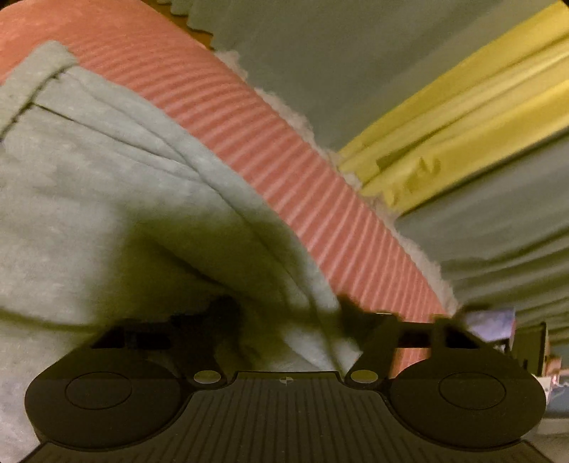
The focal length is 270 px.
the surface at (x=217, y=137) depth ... 0.187 m.
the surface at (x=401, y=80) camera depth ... 0.628 m.
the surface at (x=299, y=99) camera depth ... 0.844 m.
